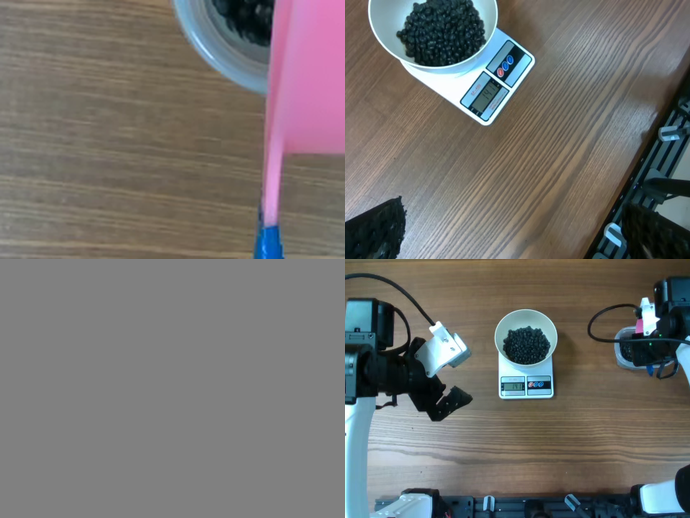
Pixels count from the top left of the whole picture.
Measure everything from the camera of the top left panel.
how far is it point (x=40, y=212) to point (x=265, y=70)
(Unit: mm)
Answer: approximately 153 millimeters
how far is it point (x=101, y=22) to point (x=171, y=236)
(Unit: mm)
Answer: approximately 115 millimeters
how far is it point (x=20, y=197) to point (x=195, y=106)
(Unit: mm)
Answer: approximately 99 millimeters
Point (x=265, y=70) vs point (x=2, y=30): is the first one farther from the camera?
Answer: no
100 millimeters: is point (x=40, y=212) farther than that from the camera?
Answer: yes
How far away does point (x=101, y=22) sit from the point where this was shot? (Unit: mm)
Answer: approximately 261 millimeters
